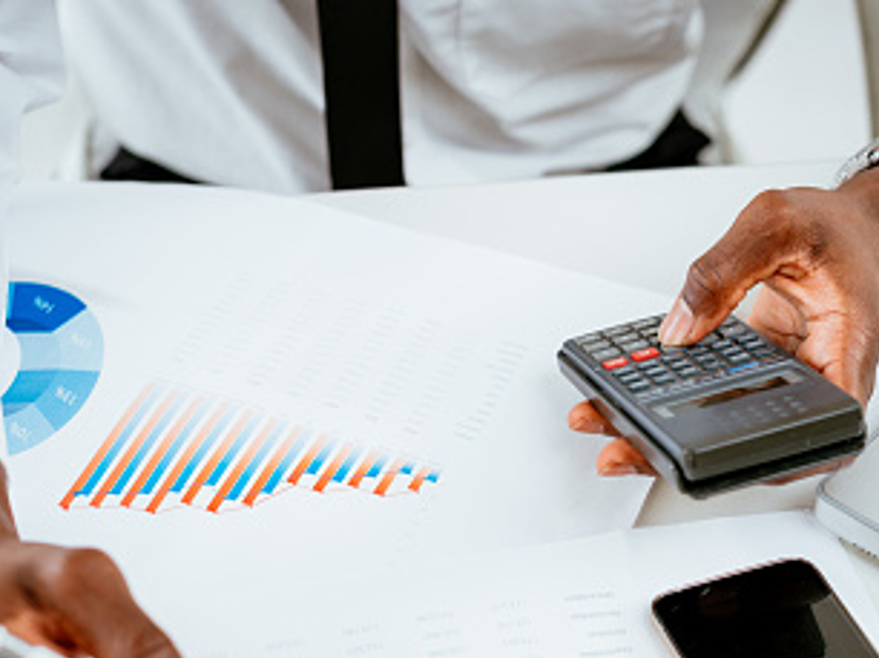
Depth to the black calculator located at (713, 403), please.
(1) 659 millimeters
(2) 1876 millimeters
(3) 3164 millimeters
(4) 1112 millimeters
1
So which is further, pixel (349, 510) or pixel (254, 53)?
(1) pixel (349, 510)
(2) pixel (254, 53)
2
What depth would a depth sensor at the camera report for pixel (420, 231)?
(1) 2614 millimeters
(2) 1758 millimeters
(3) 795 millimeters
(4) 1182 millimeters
3
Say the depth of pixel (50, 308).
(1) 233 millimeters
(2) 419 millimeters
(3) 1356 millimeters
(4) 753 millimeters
4
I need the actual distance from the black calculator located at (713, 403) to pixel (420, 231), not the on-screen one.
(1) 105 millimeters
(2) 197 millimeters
2
